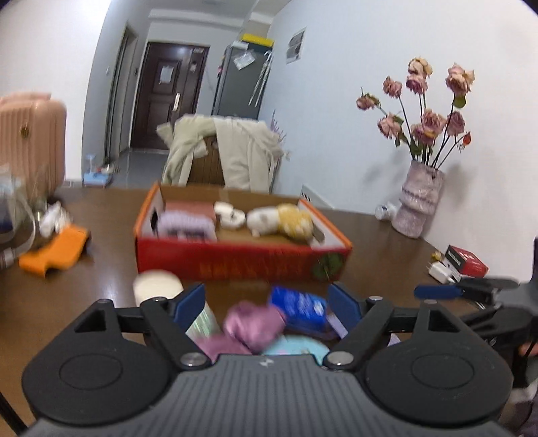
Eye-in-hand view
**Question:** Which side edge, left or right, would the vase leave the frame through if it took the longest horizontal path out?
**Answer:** Left.

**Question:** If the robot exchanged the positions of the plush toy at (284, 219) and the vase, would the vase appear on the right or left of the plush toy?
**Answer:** Left.

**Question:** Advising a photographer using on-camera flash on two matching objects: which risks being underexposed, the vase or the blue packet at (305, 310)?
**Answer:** The vase.

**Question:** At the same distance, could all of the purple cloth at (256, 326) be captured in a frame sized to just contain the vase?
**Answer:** Yes.

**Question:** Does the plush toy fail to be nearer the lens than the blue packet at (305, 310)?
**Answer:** Yes.

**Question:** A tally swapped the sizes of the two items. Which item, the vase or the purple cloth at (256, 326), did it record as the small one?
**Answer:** The vase.

